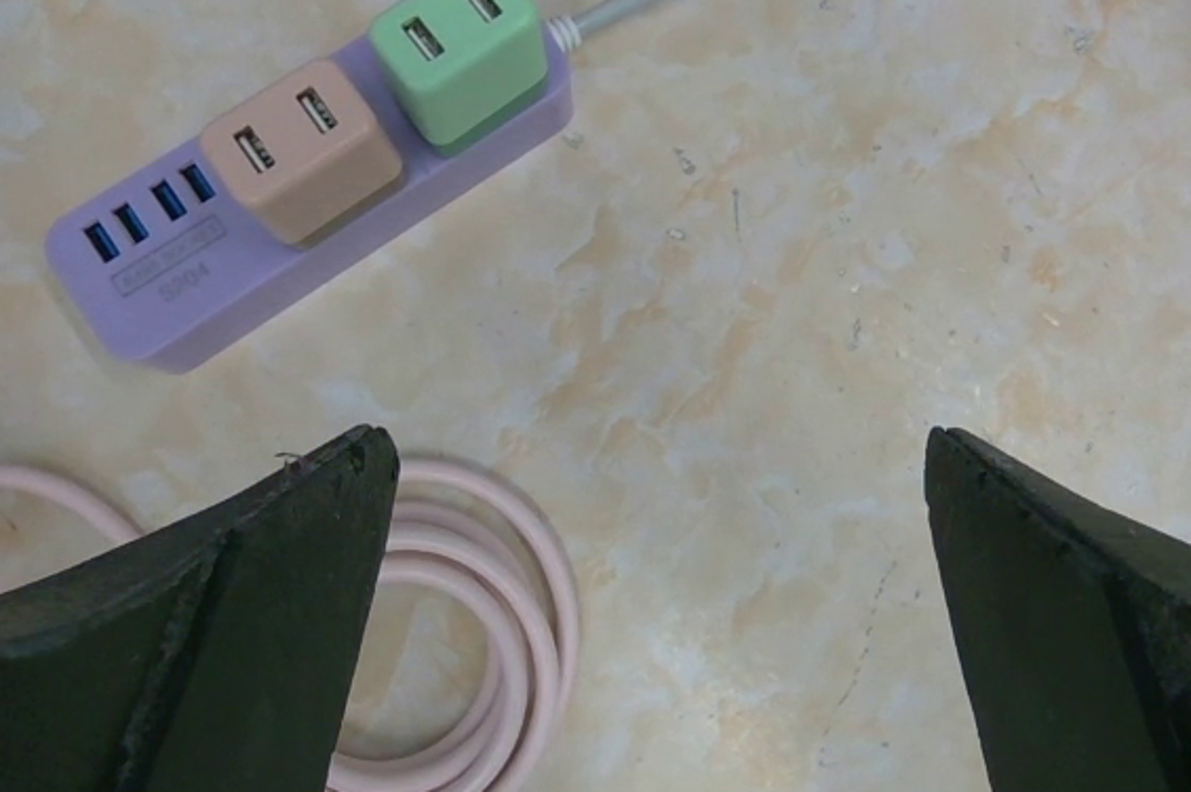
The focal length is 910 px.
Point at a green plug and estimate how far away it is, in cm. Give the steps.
Position in the image: (460, 34)
Edges: (398, 96), (535, 9)
Apparent span = √((535 − 398)² + (96 − 9)²) = 162 px
Physical span ≈ 4.1 cm
Depth = focal length × physical span / apparent span = 910 × 4.1 / 162 = 23.0 cm
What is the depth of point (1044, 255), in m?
0.32
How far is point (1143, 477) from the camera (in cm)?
30.9
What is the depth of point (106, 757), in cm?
7.2
